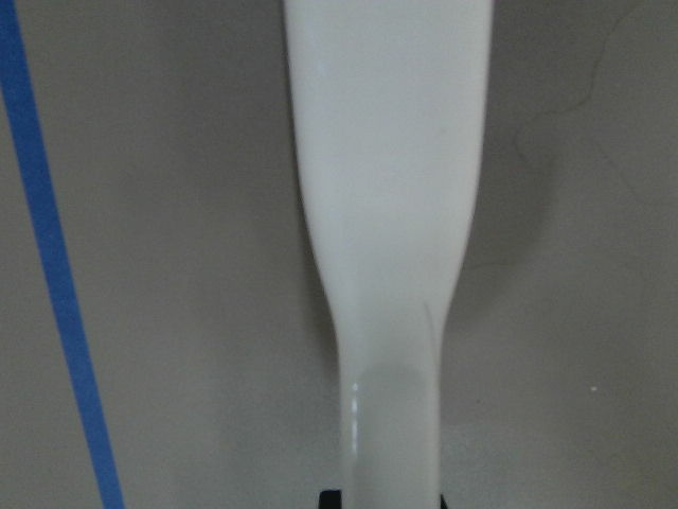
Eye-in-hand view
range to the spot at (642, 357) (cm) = 17.8
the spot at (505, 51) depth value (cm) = 13.8
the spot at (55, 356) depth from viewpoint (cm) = 18.7
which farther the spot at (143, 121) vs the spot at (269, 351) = spot at (269, 351)
